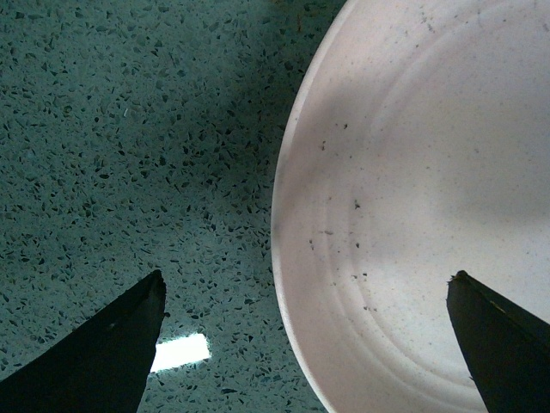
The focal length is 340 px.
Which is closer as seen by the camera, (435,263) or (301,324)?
(301,324)

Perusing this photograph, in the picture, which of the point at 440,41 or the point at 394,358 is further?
the point at 394,358

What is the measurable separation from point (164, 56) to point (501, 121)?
12.9cm

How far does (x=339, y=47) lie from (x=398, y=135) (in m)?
0.042

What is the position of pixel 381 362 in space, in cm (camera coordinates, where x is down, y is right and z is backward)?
(6.2, 4.4, -14.0)

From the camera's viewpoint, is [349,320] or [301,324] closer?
[301,324]

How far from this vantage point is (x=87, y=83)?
0.124 metres

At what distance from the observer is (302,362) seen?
0.111 meters

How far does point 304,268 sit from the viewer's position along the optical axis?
0.402 ft

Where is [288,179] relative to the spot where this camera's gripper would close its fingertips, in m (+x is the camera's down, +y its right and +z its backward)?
(-0.031, -0.005, -0.003)

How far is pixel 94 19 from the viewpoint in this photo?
121 millimetres

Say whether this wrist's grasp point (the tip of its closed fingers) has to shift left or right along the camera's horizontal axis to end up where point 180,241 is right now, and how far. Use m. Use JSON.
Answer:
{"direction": "left", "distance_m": 0.046}

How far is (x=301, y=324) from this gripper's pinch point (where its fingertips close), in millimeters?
23

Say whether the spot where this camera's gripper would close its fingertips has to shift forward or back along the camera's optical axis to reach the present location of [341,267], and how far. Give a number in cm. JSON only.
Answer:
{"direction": "forward", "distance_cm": 3.3}

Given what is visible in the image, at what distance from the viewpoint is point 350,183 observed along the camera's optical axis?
12.9 cm

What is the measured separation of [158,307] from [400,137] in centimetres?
10.2

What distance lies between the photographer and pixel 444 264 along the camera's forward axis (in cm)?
13.8

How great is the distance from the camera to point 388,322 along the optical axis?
141 mm

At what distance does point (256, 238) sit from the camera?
0.444 ft

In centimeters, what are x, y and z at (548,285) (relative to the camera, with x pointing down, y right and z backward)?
(3.0, 11.3, -14.1)

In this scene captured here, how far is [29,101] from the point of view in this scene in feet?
0.407

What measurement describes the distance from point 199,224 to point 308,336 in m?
0.058

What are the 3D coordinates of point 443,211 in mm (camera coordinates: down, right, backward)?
(0, 66, -134)

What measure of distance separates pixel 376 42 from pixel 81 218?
124 millimetres

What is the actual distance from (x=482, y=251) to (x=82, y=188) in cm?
15.9
